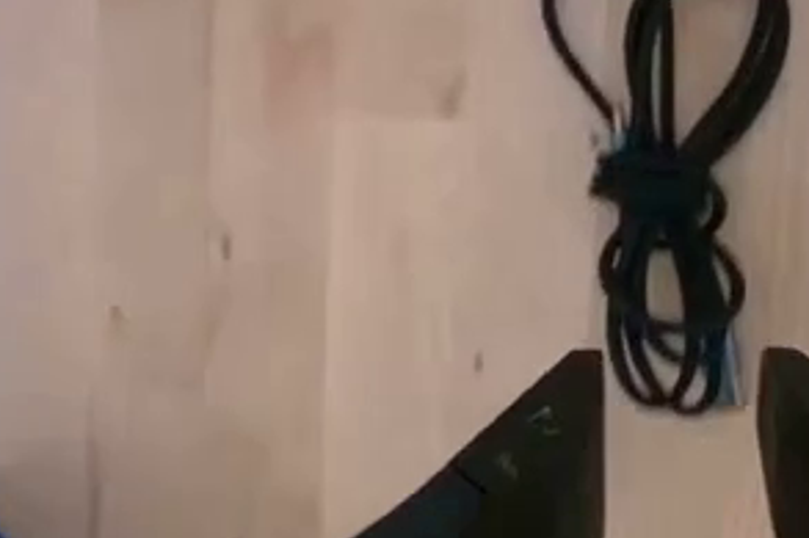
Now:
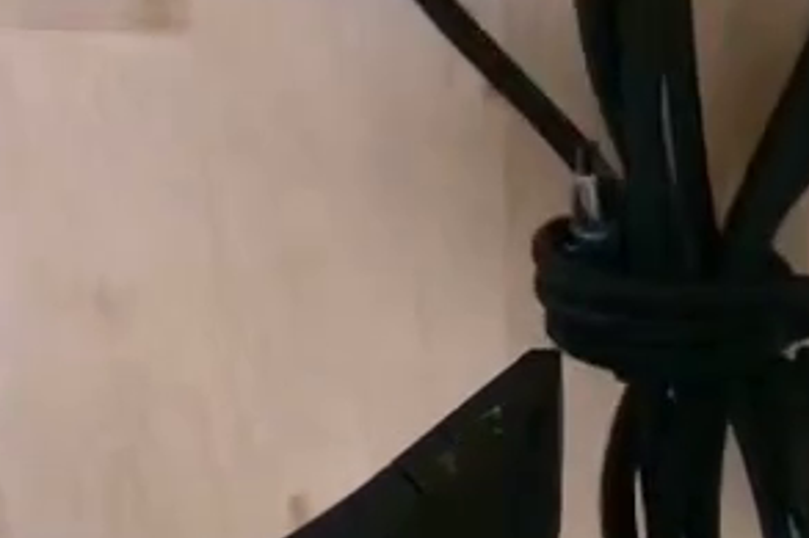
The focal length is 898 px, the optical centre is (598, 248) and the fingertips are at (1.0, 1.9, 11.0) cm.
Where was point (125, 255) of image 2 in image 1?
[414, 235]
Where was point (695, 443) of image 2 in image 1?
[649, 252]
